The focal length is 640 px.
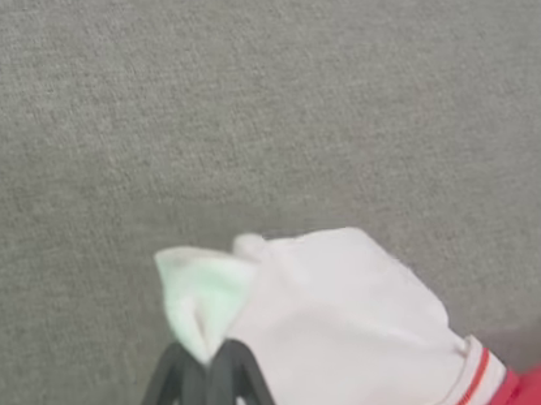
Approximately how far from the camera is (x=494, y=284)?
0.259 m

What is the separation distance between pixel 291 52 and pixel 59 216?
11.5cm

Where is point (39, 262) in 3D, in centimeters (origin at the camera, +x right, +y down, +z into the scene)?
(-6.9, 1.8, 18.6)

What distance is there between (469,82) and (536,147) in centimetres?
4.2

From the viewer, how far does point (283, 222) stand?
0.735 feet

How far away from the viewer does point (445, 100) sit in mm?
283

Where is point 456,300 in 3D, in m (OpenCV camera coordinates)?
(0.070, 0.037, 0.248)

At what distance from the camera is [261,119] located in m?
0.237

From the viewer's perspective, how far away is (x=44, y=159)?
19.6 cm

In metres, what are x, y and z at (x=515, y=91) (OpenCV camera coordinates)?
(0.110, -0.050, 0.304)

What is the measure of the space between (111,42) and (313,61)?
3.17 inches

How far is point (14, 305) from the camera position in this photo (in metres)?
0.179

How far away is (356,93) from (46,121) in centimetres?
12.2

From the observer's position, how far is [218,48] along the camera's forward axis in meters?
0.242

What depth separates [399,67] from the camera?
0.279m

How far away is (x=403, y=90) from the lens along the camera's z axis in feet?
0.900

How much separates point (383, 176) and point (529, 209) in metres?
0.073

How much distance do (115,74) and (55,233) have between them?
6.1cm
